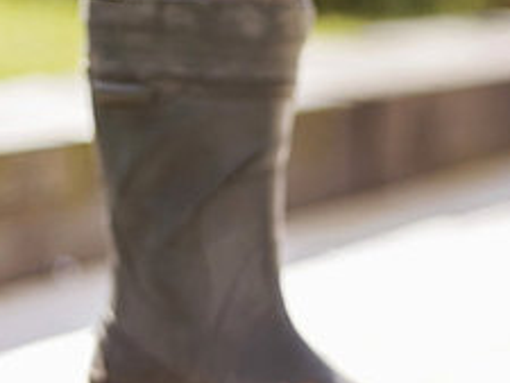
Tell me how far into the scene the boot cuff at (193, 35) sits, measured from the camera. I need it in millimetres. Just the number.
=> 2067
